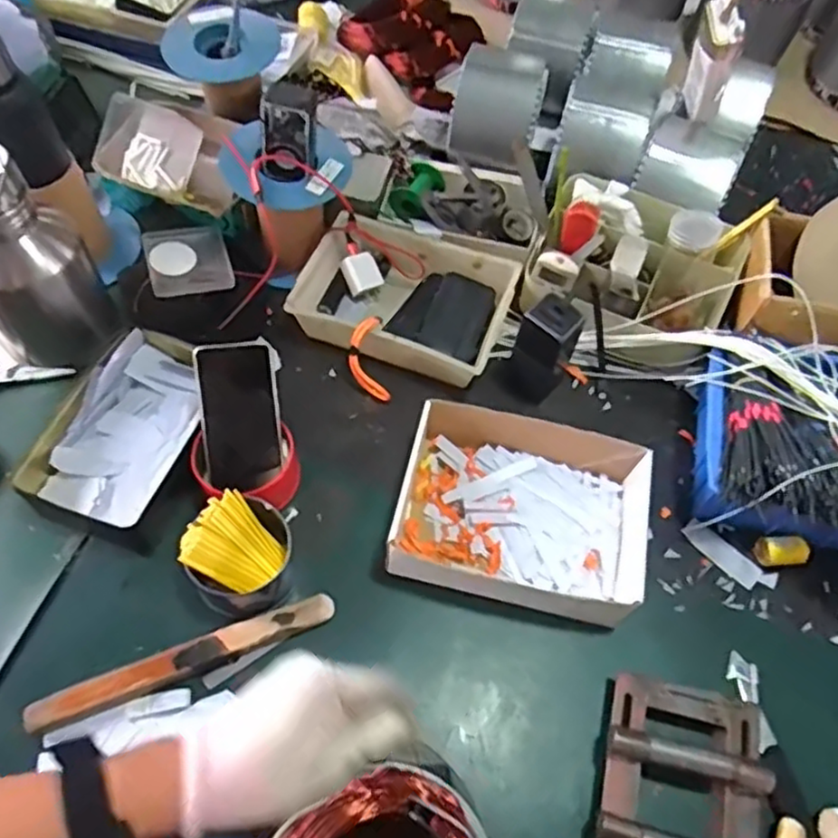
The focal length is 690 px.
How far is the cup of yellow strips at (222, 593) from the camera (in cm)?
67.0
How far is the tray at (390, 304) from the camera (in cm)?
85.4
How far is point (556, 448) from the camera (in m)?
0.684
